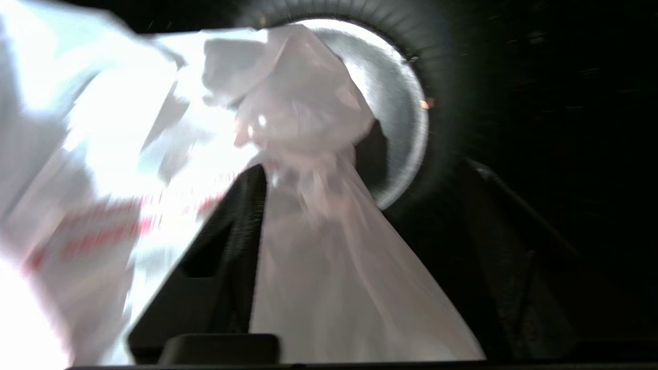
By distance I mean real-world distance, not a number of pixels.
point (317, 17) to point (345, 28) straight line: 0.03 m
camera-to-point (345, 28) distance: 0.30 m
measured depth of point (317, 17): 0.30 m
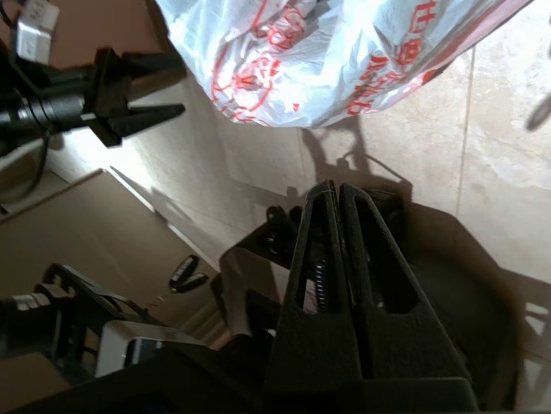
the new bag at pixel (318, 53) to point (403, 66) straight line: 0.06 m
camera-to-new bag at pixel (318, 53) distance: 0.28 m
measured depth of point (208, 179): 1.04 m
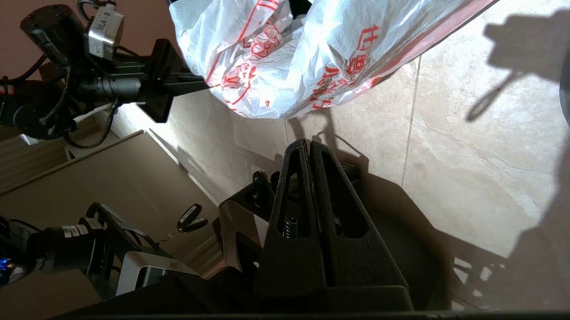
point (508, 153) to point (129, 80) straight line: 0.56 m
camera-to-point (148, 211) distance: 1.27 m
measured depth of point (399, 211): 0.61 m
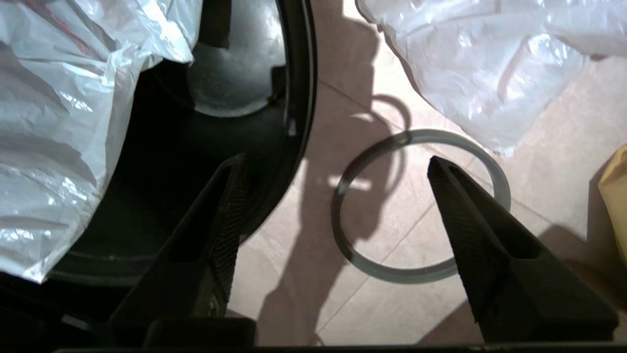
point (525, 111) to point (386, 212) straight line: 0.22 m
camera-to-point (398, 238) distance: 0.49 m
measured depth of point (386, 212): 0.47 m
